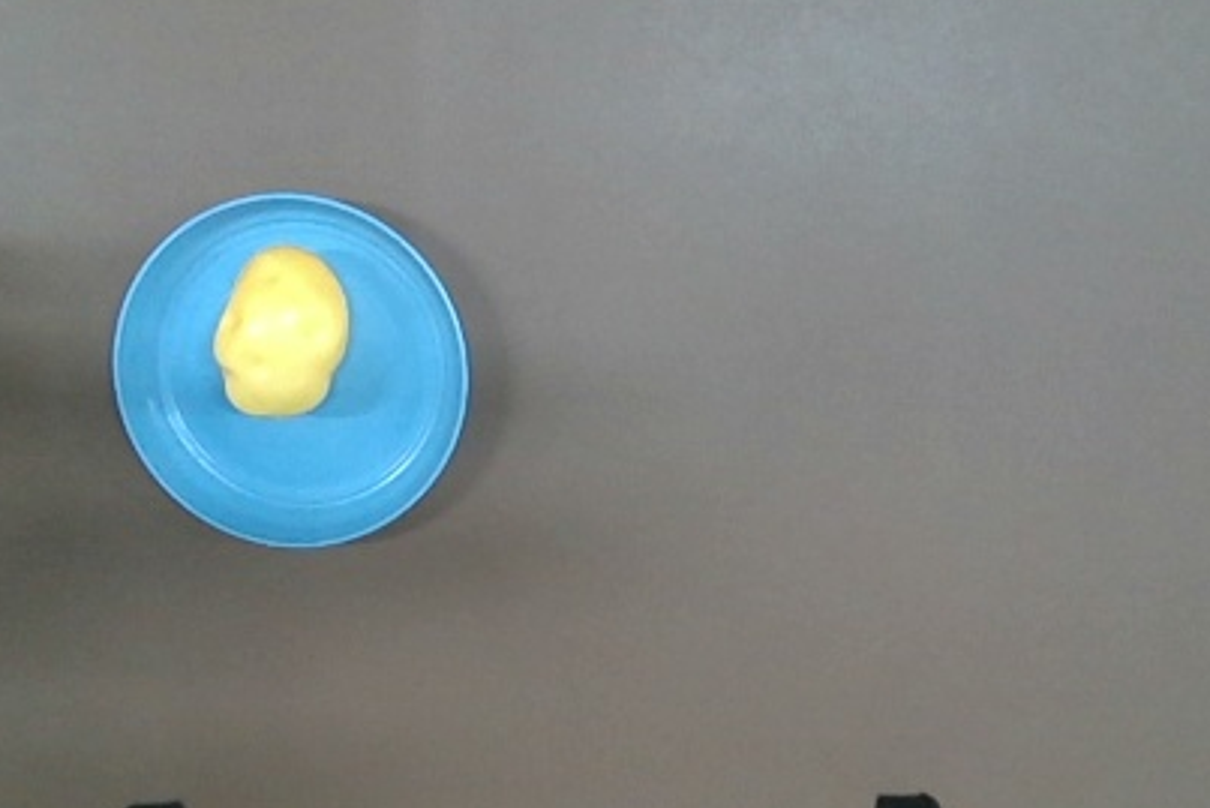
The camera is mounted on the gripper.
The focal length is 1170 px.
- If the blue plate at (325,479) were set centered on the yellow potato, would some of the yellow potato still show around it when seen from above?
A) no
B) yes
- A
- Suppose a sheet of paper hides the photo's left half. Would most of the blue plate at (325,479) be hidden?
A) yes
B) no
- A
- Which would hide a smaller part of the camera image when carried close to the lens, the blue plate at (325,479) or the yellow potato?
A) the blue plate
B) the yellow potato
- B
